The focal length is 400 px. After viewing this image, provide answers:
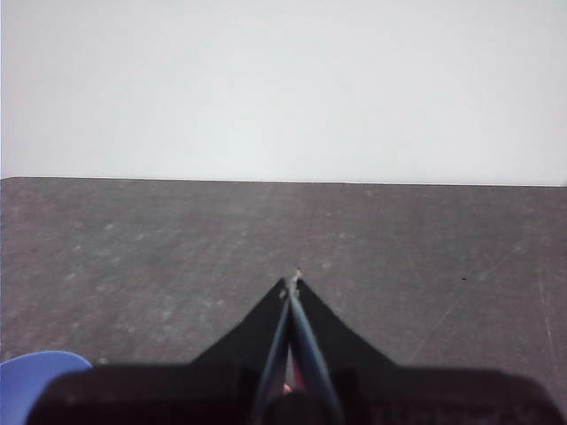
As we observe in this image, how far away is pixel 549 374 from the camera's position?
0.40m

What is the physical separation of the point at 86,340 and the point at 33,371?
11.0cm

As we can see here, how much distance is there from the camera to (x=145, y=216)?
2.428ft

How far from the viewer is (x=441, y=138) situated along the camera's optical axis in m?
0.74

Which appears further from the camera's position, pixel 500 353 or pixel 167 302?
pixel 167 302

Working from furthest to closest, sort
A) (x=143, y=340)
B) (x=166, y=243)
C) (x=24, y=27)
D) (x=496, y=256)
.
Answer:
(x=24, y=27), (x=166, y=243), (x=496, y=256), (x=143, y=340)

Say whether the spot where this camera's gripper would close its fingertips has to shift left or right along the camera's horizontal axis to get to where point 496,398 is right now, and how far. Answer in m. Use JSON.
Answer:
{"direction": "right", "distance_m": 0.027}

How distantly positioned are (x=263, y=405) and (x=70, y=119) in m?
0.93

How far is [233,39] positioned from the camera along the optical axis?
2.353ft

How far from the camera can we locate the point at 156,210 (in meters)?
0.76

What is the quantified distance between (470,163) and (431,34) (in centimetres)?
24.6

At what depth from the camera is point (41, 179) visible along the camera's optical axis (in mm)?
913

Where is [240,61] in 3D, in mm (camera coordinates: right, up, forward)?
(-92, 275, 735)

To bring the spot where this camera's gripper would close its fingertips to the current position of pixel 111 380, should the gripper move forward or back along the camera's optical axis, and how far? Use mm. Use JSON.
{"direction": "back", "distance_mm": 79}

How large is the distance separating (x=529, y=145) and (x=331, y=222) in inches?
15.23

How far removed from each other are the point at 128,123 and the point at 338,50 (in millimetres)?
453

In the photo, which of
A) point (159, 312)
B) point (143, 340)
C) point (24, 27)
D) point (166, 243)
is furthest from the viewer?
point (24, 27)

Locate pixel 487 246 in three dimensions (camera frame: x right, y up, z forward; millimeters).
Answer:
(292, -52, 594)

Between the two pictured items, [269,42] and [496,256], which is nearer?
[496,256]

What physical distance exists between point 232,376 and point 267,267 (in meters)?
0.53

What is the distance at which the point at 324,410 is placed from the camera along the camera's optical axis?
7.7 centimetres

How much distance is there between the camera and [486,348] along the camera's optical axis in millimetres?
437

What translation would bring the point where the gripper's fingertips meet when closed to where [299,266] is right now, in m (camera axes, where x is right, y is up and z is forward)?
(0.014, -0.055, 0.448)

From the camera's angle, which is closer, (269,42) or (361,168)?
(269,42)

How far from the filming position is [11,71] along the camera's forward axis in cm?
81.5

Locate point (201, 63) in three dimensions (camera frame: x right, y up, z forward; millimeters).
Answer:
(-166, 277, 747)

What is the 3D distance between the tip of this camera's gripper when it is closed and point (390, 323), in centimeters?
37.9
